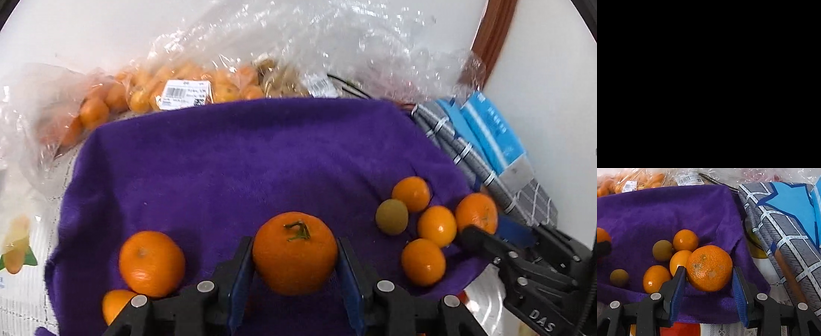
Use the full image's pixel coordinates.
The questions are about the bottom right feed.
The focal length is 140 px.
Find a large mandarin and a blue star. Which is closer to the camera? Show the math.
Large mandarin: pixel (709, 267), depth ≈ 10.6 cm
Blue star: pixel (791, 200), depth ≈ 19.9 cm
Comparison: 10.6 < 19.9
Answer: large mandarin
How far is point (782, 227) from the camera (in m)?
0.146
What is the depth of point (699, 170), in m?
0.285
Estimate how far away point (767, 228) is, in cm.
15.9
